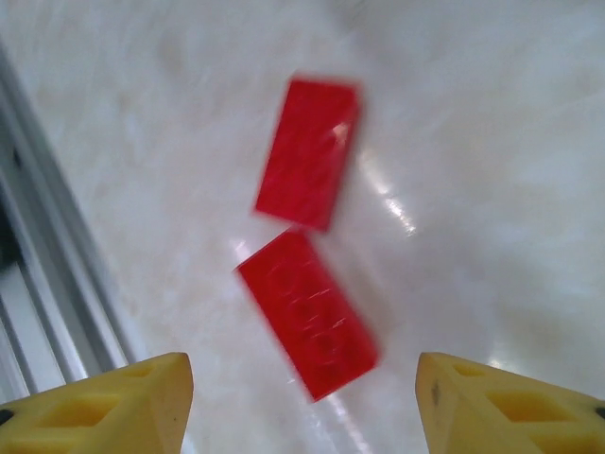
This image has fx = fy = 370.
Width of the red lego near (326,340) greater than 7 cm? (yes/no)
no
how long is the red lego near (326,340)
(Unit: cm)
6.4 cm
Looking at this photo, what's the depth of the red lego near (326,340)? (Unit: cm)
15.0 cm
